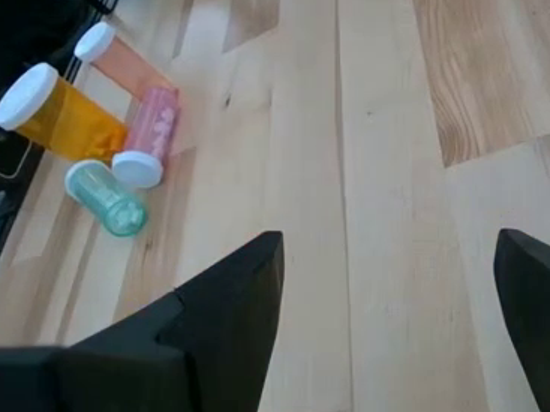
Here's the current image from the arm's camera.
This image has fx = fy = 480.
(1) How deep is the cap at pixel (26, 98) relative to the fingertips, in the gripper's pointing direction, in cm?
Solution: 17.3 centimeters
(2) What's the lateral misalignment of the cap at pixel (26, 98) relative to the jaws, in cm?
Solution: Left: 19.3 centimeters
